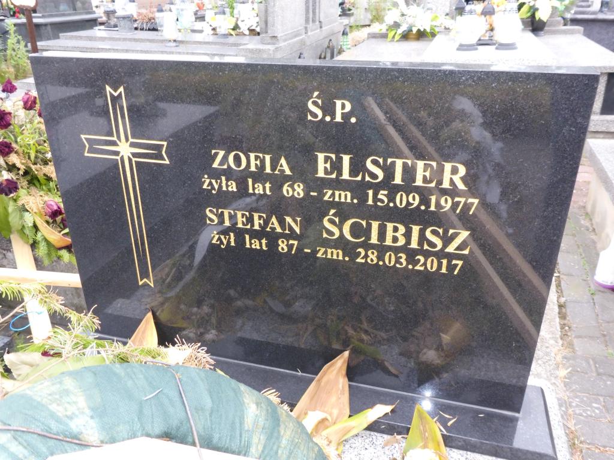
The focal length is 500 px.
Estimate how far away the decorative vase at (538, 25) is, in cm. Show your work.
Edge pixels: (531, 17), (545, 27)
Real size ≈ 18.1 cm
Size in pixels = √((545 - 531)² + (27 - 17)²) = 17 px
Distance = focal length · real size / size in pixels = 500 · 18.1 / 17 = 532.4 cm
